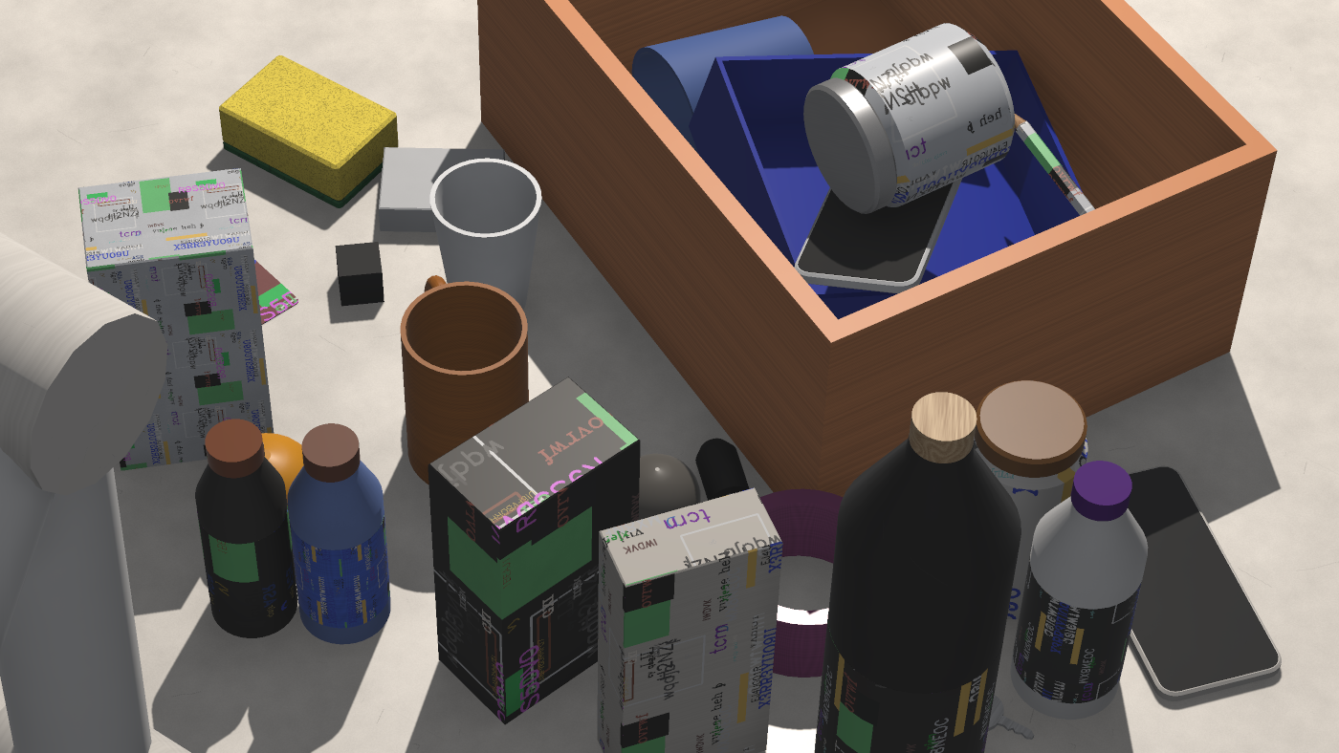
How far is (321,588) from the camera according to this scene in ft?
5.502

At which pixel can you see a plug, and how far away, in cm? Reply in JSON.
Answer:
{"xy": [720, 469], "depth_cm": 177.1}

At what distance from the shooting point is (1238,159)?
1742 mm

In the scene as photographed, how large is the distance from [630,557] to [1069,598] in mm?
245

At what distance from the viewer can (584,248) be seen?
191.5 centimetres

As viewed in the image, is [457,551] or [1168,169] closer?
[457,551]

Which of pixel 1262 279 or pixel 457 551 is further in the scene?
pixel 1262 279

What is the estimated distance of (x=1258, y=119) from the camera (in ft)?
6.600

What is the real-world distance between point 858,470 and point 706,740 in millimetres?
193

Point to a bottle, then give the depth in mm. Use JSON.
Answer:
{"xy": [1080, 597], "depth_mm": 1610}

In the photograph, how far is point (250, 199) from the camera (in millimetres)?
1943

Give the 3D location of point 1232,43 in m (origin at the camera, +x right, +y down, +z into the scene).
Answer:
(0.376, -0.222, 2.061)

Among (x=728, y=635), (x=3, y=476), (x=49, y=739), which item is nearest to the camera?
(x=3, y=476)

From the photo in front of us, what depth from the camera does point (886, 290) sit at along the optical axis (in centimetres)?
173.4

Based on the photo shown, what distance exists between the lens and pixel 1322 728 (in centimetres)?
169.0

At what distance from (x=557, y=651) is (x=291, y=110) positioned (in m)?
0.455

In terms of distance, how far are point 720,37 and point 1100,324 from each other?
32.5 cm

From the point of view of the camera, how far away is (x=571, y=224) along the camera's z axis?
1.919 m

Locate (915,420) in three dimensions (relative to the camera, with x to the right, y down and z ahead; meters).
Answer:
(0.113, 0.020, 1.419)
